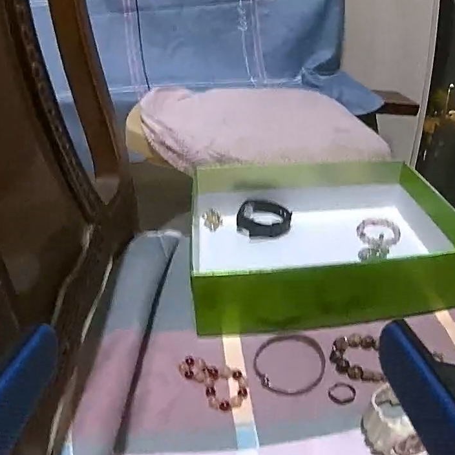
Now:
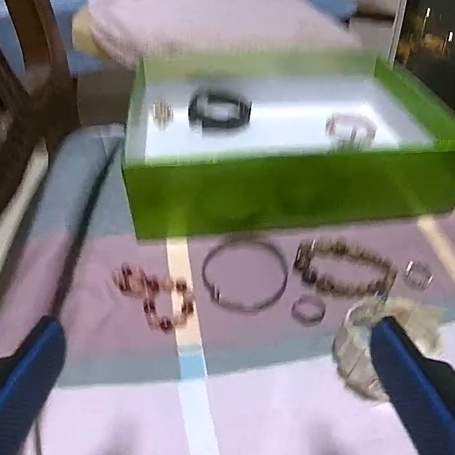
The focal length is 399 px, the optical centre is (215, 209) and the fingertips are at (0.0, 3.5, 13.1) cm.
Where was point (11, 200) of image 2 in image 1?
[94, 300]
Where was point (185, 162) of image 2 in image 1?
[238, 272]
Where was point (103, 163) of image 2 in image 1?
[163, 264]
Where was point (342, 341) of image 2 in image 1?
[369, 416]
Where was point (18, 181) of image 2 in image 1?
[99, 284]
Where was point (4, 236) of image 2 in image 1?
[85, 330]
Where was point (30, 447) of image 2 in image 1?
out of view
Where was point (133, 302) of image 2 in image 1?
[197, 387]
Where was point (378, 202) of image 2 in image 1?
[402, 301]
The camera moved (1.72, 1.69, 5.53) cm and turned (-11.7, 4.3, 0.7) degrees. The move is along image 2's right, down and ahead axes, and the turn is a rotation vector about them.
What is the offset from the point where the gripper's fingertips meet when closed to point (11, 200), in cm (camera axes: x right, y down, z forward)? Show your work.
Match in image 1: (94, 300)
Lens distortion: too large to triangulate
Depth by eye ≈ 23.3 cm
Right of the camera ≈ -13.1 cm
Down from the camera ≈ -0.6 cm
From the fingertips = (right, down, depth) − fingertips = (-13.1, -0.6, 23.3) − (0.0, 3.5, 13.1) = (-13.1, -4.1, 10.2) cm
If I closed now, would that point be between the fingertips? no
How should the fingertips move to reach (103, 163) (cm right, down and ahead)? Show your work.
Match in image 1: (163, 264)
Lens distortion: too large to triangulate
Depth by eye ≈ 34.4 cm
Right of the camera ≈ -10.0 cm
Down from the camera ≈ -4.1 cm
From the fingertips = (right, down, depth) − fingertips = (-10.0, -4.1, 34.4) − (0.0, 3.5, 13.1) = (-10.0, -7.6, 21.3) cm
If I closed now, would that point be between the fingertips? no
